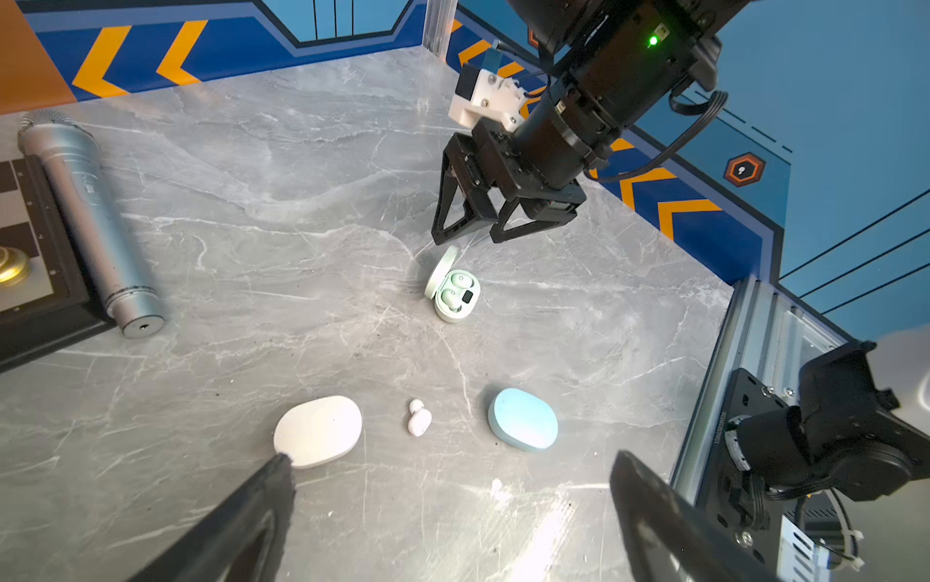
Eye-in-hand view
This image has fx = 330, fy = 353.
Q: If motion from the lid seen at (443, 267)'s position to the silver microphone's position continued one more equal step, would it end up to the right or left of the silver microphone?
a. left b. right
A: a.
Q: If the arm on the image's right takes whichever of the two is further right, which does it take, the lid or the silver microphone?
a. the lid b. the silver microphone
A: a.
